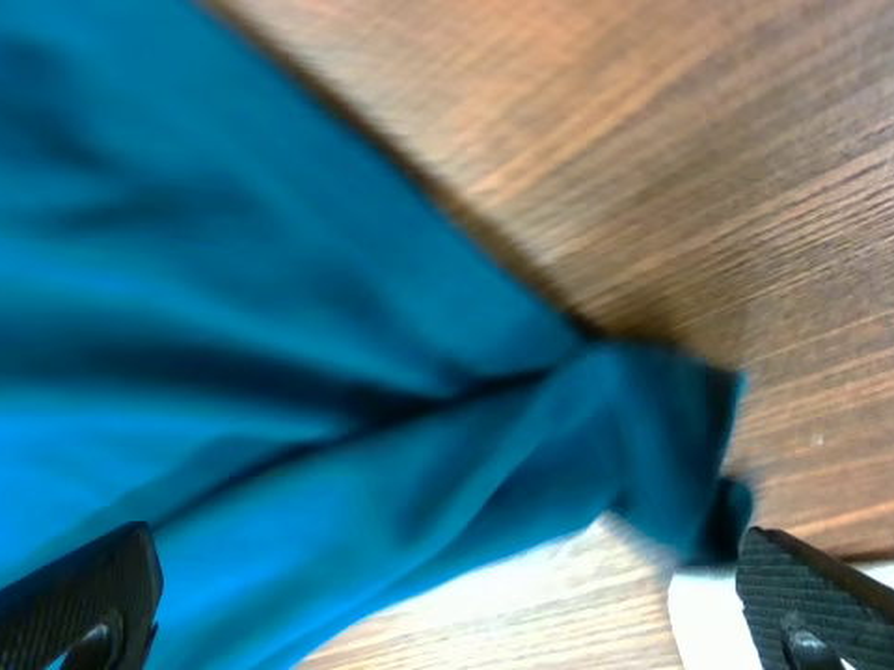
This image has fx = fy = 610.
(1) Identify whether the blue fabric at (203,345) is left or right of the gripper in the image.
Solution: left
